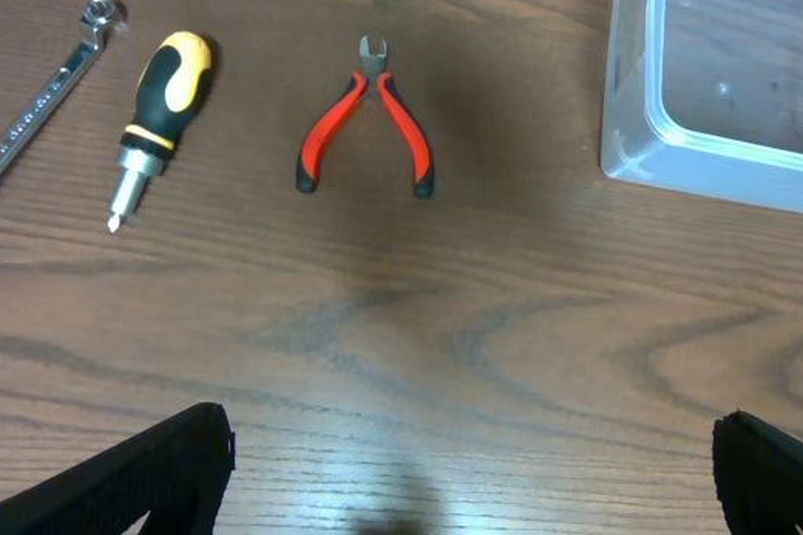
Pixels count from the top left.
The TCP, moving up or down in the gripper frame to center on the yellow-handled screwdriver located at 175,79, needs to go 0.039 meters up.
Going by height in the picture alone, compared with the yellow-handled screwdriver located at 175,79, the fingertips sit lower.
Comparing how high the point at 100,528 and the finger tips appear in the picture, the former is lower.
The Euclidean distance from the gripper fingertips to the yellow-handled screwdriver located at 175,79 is 0.279 meters.
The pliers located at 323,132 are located 0.252 meters from the end effector's fingertips.
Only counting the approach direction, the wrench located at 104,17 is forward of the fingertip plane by 0.254 meters.
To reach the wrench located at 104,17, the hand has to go left.
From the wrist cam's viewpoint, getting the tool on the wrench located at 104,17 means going up.
